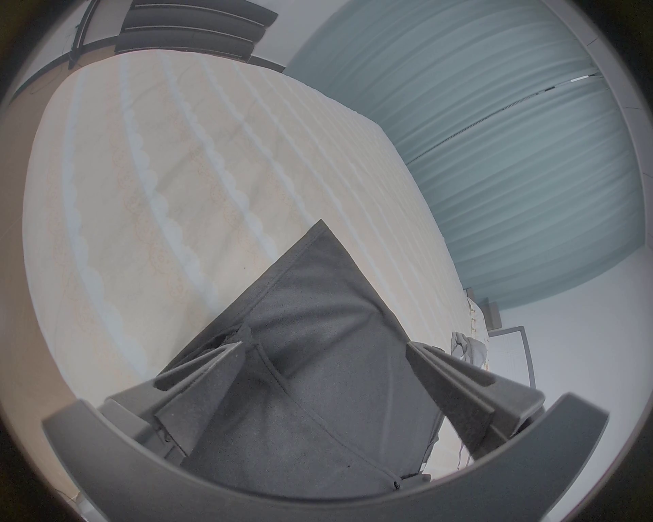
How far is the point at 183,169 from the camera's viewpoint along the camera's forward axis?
13.3 cm

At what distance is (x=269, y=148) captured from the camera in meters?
0.224

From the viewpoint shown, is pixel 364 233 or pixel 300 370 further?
pixel 364 233

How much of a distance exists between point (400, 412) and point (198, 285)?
35.4cm

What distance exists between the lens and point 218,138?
0.170 meters

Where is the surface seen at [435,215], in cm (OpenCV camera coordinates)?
(92.1, -38.3, 132.3)

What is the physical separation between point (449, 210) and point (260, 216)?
5.110 feet

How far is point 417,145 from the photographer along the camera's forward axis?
113.5 centimetres

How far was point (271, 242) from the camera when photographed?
0.186 meters

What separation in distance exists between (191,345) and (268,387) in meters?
0.073

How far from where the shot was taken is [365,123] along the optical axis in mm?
751

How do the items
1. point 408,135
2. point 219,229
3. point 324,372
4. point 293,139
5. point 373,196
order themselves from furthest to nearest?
point 408,135, point 373,196, point 293,139, point 324,372, point 219,229

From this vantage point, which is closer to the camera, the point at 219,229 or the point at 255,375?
the point at 255,375

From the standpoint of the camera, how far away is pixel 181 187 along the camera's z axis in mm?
130

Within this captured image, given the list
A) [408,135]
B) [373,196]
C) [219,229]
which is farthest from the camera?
[408,135]

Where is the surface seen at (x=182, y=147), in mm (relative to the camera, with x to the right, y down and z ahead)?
(-153, -122, 135)

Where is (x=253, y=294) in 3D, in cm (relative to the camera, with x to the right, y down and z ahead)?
(-6.6, 3.0, 15.3)

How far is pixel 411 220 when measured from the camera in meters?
0.580

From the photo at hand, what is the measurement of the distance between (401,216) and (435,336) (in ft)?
1.222

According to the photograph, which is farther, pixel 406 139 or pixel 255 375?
pixel 406 139

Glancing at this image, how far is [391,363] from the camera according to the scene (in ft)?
0.833

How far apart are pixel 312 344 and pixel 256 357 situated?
61mm

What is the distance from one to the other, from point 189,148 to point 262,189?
98mm
